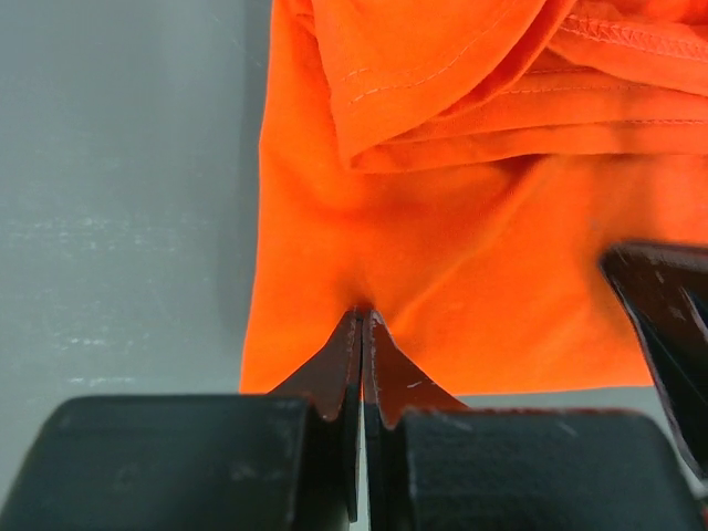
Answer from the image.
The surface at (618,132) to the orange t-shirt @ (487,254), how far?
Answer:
That's roughly 6.1 cm.
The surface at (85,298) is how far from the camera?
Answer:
It's about 15.9 cm away.
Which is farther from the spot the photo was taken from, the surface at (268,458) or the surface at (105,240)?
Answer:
I think the surface at (105,240).
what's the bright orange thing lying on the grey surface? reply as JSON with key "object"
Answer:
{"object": "piece of fabric, possibly a garment"}
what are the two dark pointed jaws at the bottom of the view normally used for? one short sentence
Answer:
They are used to grip and pick up objects.
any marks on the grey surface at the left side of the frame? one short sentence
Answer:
Yes, it has faint pale scuffs and scratches.
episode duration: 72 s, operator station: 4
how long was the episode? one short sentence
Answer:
The episode lasted 72 s.
